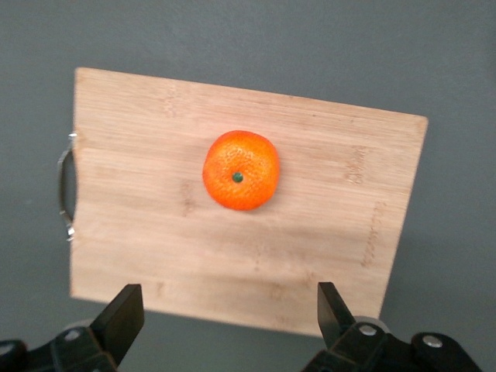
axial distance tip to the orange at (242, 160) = 3.1 in
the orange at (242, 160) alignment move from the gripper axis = right: 0.2 in; up: 3.1 in
